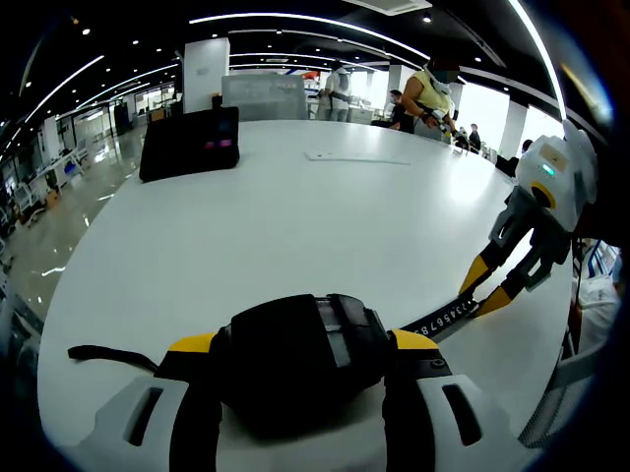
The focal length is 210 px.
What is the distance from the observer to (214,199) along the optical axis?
0.951 ft

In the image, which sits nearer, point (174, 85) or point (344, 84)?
point (344, 84)

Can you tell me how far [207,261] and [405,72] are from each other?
22.622ft

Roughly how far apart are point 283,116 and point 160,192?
0.909 meters

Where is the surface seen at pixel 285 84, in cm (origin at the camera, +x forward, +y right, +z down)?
(90.6, -13.5, -85.8)

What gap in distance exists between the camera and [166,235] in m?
0.220

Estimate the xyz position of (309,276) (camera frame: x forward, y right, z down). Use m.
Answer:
(0.197, -0.001, 0.035)

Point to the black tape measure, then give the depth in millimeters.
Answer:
[294, 353], 66 millimeters

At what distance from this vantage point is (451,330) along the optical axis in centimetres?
15.3

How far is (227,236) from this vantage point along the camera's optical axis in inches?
9.03

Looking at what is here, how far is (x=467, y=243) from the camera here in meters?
0.265

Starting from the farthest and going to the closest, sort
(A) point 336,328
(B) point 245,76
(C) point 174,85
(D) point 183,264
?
1. (C) point 174,85
2. (B) point 245,76
3. (D) point 183,264
4. (A) point 336,328

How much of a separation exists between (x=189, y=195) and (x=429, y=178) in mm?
541

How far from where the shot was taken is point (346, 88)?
84.60 inches

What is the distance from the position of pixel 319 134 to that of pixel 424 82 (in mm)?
1145

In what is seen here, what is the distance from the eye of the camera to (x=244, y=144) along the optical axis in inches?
20.67

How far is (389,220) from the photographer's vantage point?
0.287 m

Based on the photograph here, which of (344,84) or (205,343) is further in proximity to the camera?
(344,84)
